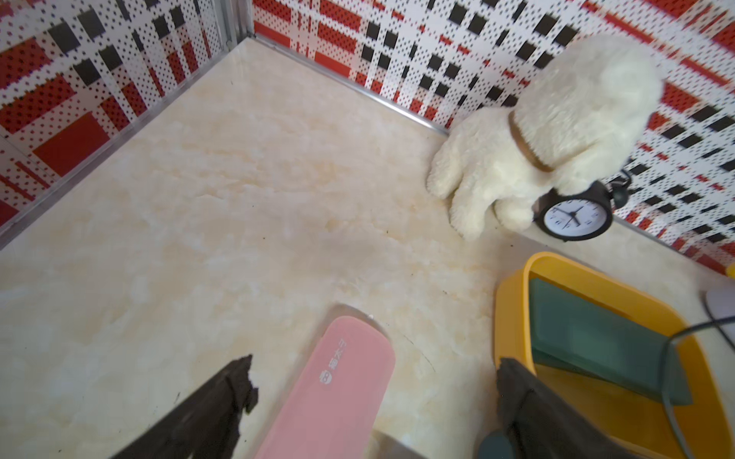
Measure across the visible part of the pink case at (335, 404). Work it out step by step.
Actual span ≈ 7.9 cm
Endpoints: (296, 383), (372, 425)
Span in pixels = √((372 − 296)² + (425 − 383)²) = 87 px
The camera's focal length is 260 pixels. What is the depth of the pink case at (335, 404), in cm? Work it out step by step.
Distance from the camera = focal length × actual span / span in pixels = 260 × 7.9 / 87 = 23.6 cm
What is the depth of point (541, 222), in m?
0.397
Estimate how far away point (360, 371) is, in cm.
24.6
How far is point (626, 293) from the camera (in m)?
0.314
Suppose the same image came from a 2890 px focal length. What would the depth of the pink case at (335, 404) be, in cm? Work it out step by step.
Distance from the camera = focal length × actual span / span in pixels = 2890 × 7.9 / 87 = 262.4 cm
